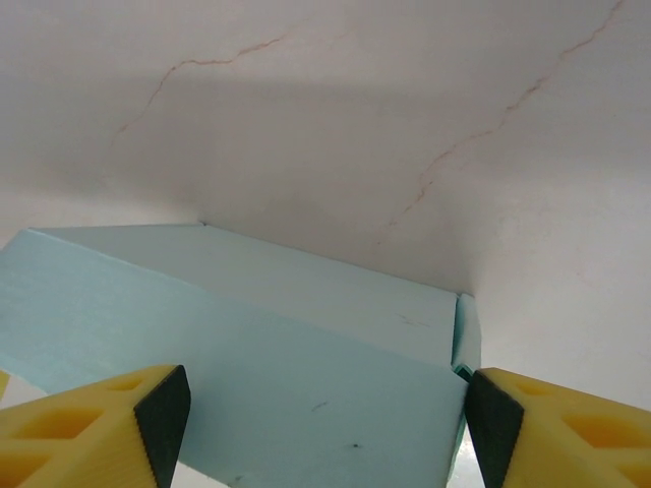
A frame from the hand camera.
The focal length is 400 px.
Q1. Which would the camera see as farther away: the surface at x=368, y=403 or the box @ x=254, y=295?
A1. box @ x=254, y=295

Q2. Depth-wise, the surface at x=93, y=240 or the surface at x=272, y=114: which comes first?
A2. surface at x=93, y=240

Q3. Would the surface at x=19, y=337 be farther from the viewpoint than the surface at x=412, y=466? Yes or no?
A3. yes

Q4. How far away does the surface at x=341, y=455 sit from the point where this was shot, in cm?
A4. 8.6

